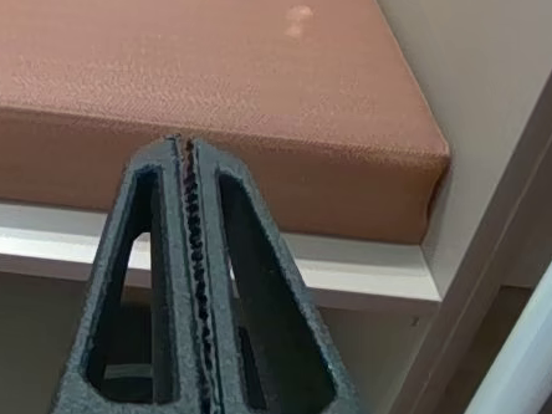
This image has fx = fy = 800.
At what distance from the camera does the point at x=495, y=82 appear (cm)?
55.1 centimetres
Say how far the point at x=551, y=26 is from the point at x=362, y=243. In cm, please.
20.6 centimetres
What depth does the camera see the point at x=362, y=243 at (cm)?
62.4 centimetres
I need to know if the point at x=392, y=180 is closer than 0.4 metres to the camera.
no
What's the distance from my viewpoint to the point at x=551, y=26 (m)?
0.495 metres
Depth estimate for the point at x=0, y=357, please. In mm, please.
848 millimetres
